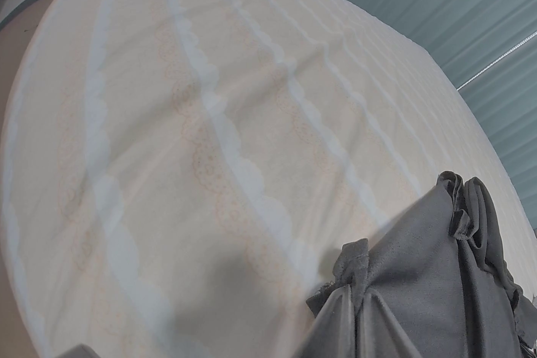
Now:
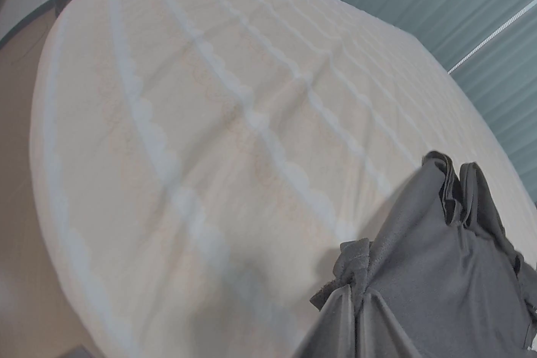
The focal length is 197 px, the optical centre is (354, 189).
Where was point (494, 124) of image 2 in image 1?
[499, 146]
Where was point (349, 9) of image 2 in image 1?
[360, 12]
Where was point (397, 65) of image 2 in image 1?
[404, 71]
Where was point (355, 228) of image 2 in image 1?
[318, 253]
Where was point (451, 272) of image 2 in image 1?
[441, 312]
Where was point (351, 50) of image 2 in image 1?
[353, 47]
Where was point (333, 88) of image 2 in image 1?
[322, 81]
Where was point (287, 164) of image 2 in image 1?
[238, 160]
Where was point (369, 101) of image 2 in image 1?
[363, 100]
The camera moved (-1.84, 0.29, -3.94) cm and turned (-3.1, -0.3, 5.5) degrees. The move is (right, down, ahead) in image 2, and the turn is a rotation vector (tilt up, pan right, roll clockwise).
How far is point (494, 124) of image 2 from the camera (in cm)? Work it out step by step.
In image 1: (499, 146)
Lens distortion: too large to triangulate
Estimated depth ≈ 125.5 cm
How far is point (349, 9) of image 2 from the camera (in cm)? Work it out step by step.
In image 1: (360, 12)
Lens distortion: too large to triangulate
Estimated depth ≈ 48.6 cm
